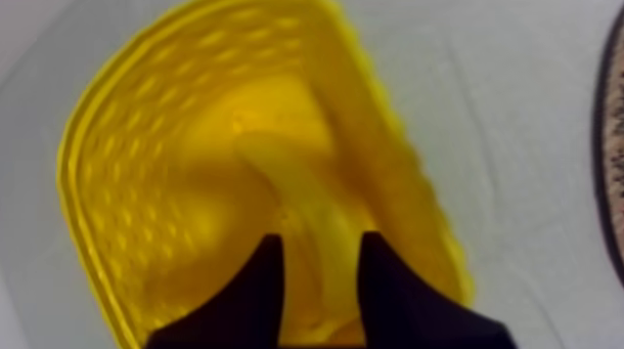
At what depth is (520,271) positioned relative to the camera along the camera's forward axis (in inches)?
9.84

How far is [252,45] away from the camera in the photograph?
233 millimetres

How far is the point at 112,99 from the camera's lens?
0.207 metres

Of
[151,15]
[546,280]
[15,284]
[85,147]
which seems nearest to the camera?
[85,147]

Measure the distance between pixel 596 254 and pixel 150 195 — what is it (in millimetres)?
330

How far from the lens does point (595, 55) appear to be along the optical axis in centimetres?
23.4

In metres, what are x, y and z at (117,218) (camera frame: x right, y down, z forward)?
(-0.129, 0.029, 0.239)

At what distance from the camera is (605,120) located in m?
0.226

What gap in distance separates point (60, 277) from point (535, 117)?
447 millimetres

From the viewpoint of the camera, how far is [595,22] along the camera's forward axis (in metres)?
0.233

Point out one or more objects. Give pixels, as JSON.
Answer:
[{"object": "banana", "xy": [282, 180]}]

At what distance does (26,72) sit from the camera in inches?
13.66

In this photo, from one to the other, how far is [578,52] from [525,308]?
7.70 inches

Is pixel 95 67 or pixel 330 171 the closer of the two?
pixel 330 171

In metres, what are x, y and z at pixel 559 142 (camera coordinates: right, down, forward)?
(0.178, -0.022, 0.244)

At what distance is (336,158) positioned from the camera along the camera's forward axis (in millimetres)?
281

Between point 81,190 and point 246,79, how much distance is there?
0.439 feet

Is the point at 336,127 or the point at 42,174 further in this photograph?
the point at 42,174
